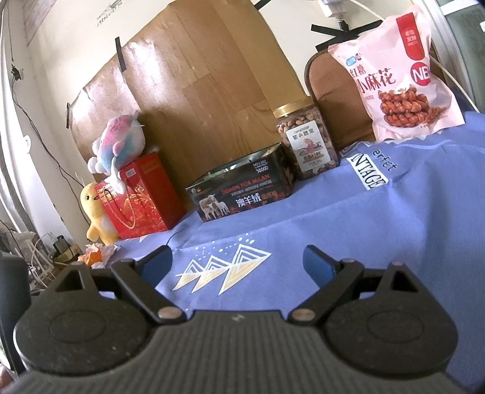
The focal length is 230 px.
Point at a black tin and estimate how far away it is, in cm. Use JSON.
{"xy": [242, 189], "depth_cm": 41.4}
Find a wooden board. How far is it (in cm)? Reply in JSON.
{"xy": [212, 90], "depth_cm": 50.1}
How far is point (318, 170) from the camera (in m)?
0.42
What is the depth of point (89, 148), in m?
0.67
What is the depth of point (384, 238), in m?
0.17
